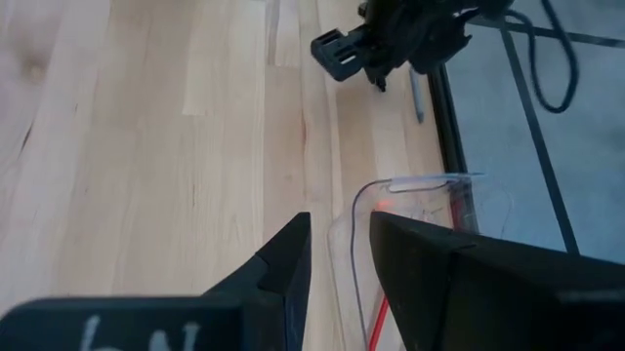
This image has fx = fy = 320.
Could you estimate how far the red stick located at (379, 319) is from the fingertips of the gripper?
280 millimeters
